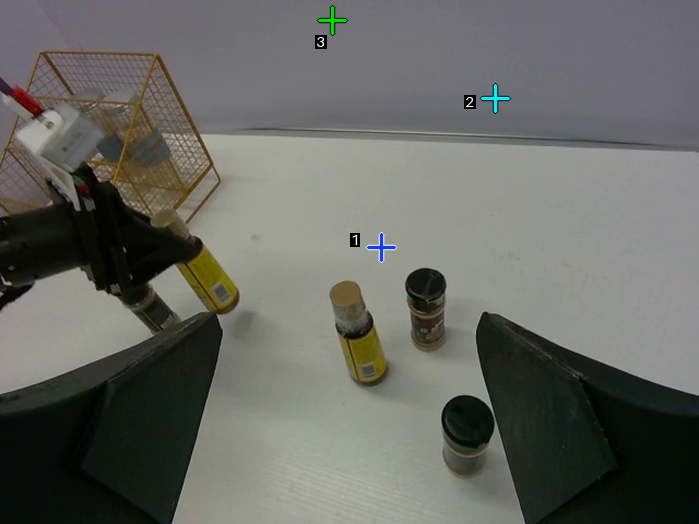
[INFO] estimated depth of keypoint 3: 668 mm
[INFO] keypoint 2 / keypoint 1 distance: 321 mm
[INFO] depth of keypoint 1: 603 mm
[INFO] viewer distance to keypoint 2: 690 mm
